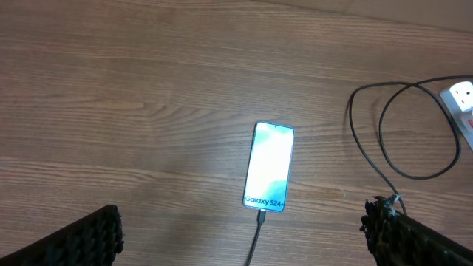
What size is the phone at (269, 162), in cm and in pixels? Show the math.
Actual size ≈ 15.7 cm
Endpoints: (262, 209), (276, 124)
Size in the image = sqrt((276 - 262)^2 + (209 - 124)^2) = 86 px
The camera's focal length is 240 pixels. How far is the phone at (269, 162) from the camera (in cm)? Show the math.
Distance from the camera = focal length * actual size / size in the image = 240 * 15.7 / 86 = 43.8 cm
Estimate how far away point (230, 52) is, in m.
0.485
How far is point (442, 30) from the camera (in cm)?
55.2
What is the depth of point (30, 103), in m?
0.426
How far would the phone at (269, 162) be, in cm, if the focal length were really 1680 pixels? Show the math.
Distance from the camera = focal length * actual size / size in the image = 1680 * 15.7 / 86 = 306.7 cm
